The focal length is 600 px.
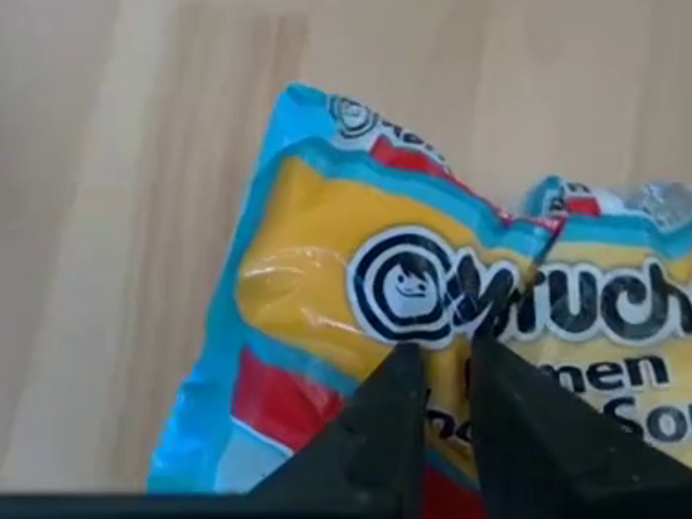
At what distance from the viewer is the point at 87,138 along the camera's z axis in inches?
5.91

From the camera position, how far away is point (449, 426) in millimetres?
100

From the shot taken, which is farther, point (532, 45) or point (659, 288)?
point (532, 45)

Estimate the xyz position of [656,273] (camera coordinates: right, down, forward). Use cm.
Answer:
(5.6, 0.2, 10.3)

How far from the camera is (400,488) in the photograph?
2.37 inches

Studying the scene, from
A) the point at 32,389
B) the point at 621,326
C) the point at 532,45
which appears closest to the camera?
the point at 621,326

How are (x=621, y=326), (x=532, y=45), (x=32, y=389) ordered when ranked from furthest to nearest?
(x=532, y=45) > (x=32, y=389) > (x=621, y=326)

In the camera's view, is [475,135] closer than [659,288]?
No

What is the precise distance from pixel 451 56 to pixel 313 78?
0.123ft

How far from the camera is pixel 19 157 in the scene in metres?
0.148

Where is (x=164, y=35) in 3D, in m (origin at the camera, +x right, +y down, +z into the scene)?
(-0.046, -0.057, 0.156)

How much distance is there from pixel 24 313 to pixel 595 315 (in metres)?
0.125

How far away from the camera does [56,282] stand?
14.4cm

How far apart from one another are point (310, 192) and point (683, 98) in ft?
0.396

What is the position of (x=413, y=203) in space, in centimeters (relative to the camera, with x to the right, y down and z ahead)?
(1.2, -1.0, 10.5)

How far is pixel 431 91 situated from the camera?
15.8 centimetres

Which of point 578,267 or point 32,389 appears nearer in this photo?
point 578,267

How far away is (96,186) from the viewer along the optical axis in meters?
0.148

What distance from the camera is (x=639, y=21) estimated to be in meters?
0.166

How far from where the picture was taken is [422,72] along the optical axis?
0.159 metres

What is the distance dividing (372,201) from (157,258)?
0.214 ft

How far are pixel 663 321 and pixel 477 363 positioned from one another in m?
0.036
